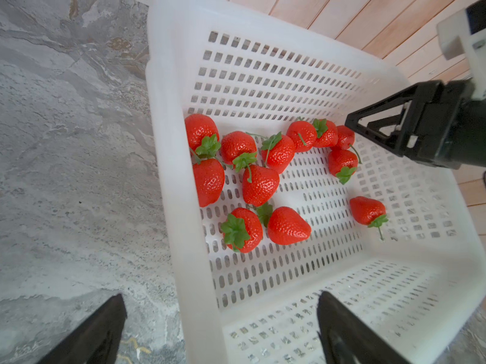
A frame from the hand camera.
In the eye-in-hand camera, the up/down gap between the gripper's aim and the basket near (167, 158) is 53 mm up.
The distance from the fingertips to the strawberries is 126 mm.
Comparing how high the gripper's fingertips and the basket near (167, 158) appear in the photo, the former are lower.
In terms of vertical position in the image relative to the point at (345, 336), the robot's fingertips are further up.
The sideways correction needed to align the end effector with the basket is 27 mm to the left.
